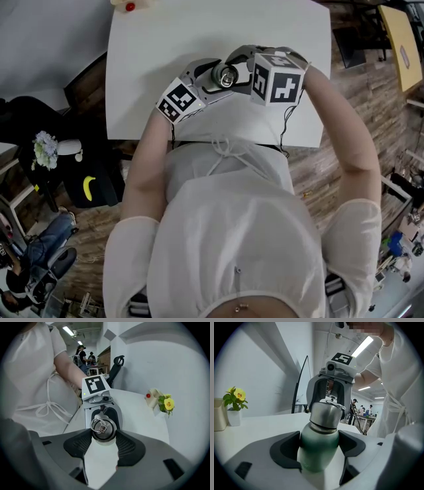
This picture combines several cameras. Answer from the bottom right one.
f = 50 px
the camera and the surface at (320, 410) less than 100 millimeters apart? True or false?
True.
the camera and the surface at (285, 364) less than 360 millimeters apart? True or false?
False.
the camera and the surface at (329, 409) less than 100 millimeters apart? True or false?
True.
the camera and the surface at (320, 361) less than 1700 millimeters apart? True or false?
False.
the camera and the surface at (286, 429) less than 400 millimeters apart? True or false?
True.
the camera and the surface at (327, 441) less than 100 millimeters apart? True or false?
True.
